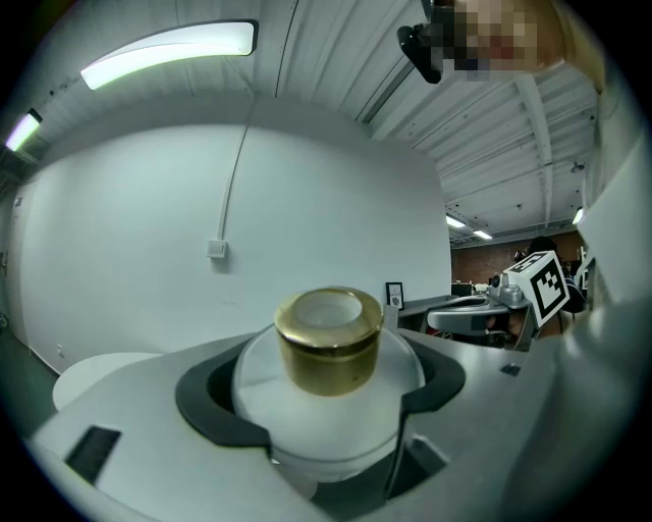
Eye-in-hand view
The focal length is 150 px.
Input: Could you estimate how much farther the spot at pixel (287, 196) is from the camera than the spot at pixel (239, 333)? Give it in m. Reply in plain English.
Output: The spot at pixel (287, 196) is more remote from the camera than the spot at pixel (239, 333) by 0.150 m.
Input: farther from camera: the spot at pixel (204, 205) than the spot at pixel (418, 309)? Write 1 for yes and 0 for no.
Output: 0
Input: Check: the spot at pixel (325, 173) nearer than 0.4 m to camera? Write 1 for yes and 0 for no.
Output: 0
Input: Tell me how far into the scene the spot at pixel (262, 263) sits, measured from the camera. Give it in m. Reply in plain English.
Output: Judging by eye, the spot at pixel (262, 263) is 0.754 m from the camera.
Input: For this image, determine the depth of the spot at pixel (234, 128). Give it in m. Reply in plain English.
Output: The spot at pixel (234, 128) is at a depth of 0.727 m.
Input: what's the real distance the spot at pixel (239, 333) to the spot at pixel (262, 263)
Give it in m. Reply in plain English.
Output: The 3D distance between the spot at pixel (239, 333) and the spot at pixel (262, 263) comes to 0.382 m.
